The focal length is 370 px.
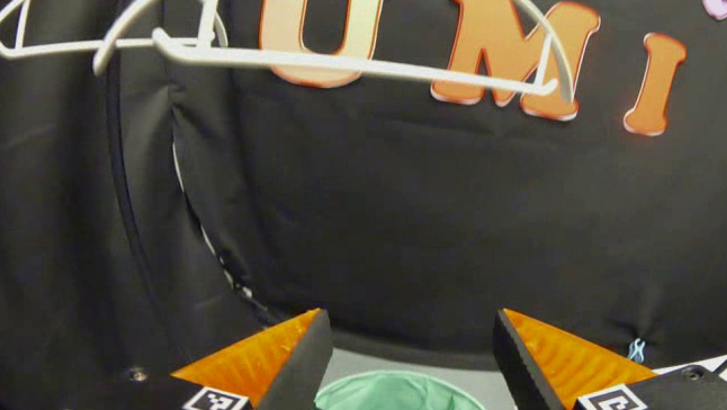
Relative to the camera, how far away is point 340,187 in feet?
2.942

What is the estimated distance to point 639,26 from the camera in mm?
528

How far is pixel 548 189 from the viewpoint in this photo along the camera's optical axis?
0.792 m

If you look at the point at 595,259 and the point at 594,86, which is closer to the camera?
the point at 594,86

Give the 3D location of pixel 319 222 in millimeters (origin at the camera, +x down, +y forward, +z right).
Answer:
(55, 965, -120)

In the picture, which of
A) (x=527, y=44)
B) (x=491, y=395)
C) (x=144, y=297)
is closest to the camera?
(x=527, y=44)

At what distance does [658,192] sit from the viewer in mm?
703

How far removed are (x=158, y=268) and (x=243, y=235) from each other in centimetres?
29.7

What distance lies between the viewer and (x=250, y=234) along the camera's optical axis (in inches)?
41.52

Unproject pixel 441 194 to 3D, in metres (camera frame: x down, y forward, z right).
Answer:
(-0.027, 0.855, 0.188)

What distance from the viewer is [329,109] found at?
2.611 feet

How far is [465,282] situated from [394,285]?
0.206 m

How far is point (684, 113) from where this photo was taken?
590 millimetres

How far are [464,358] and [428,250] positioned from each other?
0.592 meters

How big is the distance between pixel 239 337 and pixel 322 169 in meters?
0.737

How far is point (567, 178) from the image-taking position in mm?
763

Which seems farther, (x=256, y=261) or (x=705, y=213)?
(x=256, y=261)
